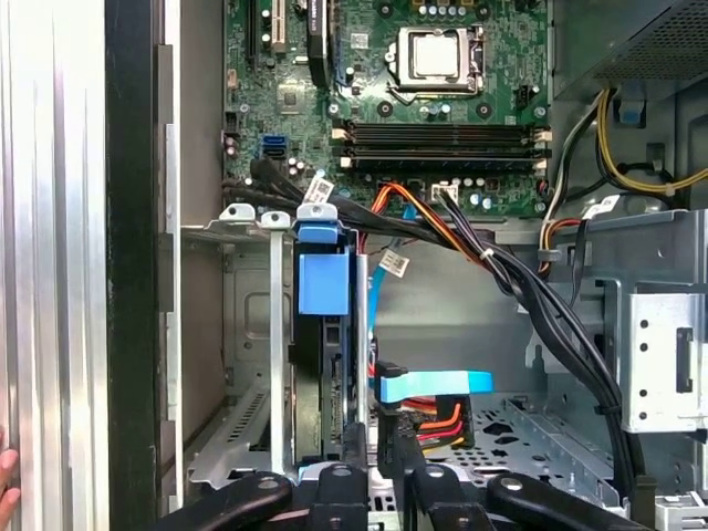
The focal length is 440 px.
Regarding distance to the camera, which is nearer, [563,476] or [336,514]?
[336,514]

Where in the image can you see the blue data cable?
[434,385]

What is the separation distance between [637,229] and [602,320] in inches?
5.16

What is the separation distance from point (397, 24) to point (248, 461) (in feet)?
1.031

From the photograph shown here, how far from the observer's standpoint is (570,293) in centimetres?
28.0

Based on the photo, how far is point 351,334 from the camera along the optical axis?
0.656ft

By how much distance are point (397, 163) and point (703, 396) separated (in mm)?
214

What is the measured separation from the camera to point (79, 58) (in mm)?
340

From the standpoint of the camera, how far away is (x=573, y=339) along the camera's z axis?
24.4cm

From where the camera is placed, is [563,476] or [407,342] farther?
[407,342]

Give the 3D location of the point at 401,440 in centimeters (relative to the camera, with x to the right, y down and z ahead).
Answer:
(1.5, 5.6, 14.3)

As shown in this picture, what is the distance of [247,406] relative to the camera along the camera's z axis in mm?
296

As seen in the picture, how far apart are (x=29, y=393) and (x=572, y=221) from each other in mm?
432

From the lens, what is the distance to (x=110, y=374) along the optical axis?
170 mm

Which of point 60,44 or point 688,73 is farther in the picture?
point 60,44

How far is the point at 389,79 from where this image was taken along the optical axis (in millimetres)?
328

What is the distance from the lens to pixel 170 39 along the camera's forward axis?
6.92 inches

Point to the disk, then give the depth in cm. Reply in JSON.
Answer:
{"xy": [323, 366], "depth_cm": 19.5}

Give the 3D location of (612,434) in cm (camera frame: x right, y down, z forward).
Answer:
(12.9, 8.2, 21.7)
